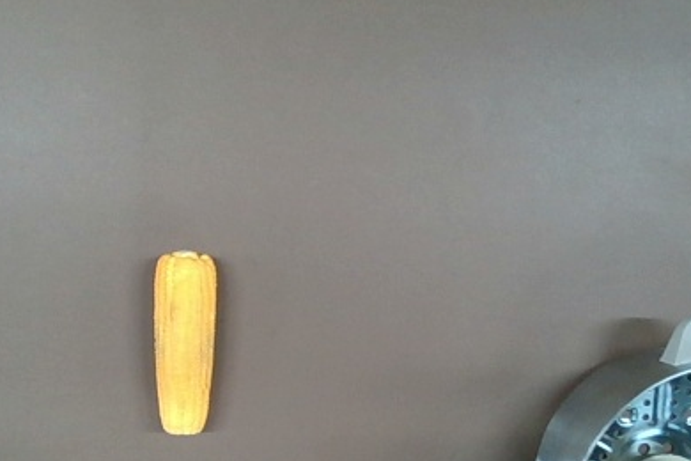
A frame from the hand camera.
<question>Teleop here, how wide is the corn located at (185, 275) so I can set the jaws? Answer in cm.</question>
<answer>4.8 cm</answer>
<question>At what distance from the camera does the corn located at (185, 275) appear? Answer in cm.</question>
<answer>55.3 cm</answer>
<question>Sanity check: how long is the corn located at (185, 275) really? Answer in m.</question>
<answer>0.153 m</answer>
